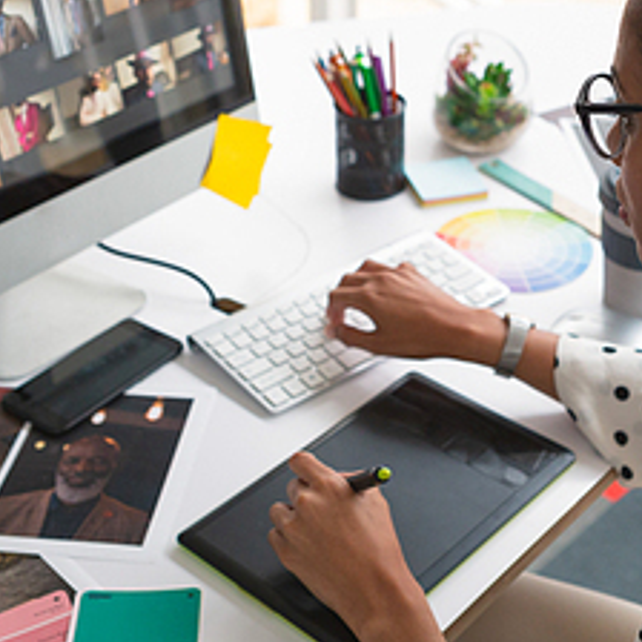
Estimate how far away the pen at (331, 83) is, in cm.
130.7
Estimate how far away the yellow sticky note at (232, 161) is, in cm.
118.9
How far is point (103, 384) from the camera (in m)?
1.04
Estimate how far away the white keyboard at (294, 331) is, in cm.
109.1
